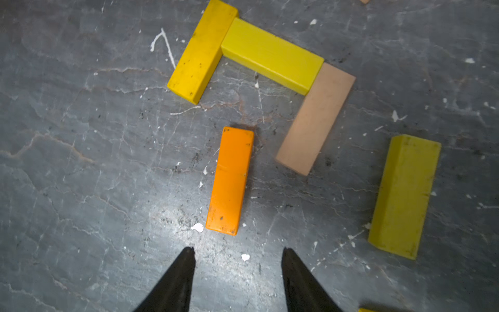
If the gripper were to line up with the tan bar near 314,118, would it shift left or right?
right

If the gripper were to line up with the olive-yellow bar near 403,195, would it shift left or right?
right

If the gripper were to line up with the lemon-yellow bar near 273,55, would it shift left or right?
right

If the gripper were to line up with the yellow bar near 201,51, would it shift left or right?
left

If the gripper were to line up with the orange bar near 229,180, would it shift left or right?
left

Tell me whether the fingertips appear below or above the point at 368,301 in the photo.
above

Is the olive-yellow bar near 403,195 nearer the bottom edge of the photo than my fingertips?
no

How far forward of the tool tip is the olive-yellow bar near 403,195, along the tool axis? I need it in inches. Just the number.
2.0

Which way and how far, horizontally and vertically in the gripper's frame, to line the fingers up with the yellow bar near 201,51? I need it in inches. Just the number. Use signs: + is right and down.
[-1.5, -3.8]

